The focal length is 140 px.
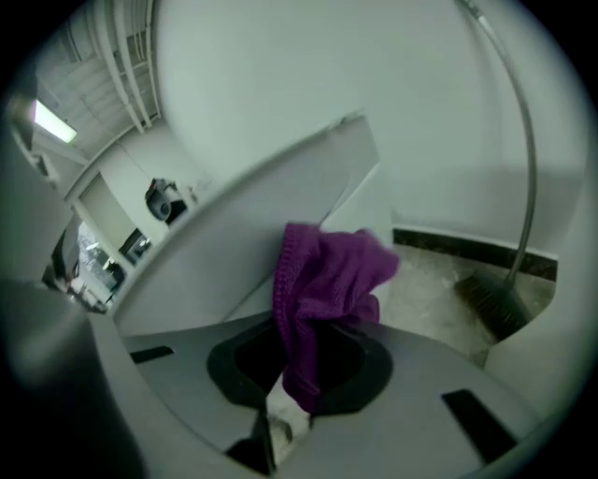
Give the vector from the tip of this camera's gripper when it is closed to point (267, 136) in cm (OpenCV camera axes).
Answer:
(-16.6, -59.2, 51.5)

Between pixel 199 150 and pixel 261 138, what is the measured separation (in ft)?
4.19

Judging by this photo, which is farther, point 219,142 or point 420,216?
point 219,142

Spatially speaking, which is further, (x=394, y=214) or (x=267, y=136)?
(x=267, y=136)

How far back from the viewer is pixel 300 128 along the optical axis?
1.603ft

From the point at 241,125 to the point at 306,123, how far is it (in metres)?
0.49

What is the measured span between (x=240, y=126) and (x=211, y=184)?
538 millimetres

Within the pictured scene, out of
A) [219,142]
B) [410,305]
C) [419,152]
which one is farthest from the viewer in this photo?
[219,142]

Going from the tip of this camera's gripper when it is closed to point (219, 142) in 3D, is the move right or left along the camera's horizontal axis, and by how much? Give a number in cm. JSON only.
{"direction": "left", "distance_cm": 66.9}

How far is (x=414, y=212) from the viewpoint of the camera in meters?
0.40

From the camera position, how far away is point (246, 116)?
59.0 centimetres

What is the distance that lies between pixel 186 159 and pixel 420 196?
2822 mm

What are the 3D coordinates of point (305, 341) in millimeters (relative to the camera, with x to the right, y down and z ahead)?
(3, 70, 86)

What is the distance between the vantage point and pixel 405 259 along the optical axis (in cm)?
47.2

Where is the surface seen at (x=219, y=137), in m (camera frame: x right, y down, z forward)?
(-0.650, -0.811, 0.878)

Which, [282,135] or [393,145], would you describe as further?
[282,135]

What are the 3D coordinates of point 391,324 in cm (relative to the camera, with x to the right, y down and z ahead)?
(27.5, 25.7, 34.8)

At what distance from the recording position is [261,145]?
2.297 feet

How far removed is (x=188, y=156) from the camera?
171.8 cm

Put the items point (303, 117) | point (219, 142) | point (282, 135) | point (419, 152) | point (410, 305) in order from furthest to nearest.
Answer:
1. point (219, 142)
2. point (282, 135)
3. point (303, 117)
4. point (410, 305)
5. point (419, 152)

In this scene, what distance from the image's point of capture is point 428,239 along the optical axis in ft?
1.36

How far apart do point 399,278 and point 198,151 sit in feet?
7.26

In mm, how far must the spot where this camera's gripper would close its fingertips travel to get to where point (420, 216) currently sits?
519

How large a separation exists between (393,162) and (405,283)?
1.321 feet

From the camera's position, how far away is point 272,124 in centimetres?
54.9

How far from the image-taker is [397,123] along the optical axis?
271mm

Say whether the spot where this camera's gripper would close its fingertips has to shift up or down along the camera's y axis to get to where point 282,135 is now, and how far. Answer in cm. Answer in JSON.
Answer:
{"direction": "up", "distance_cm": 54.4}
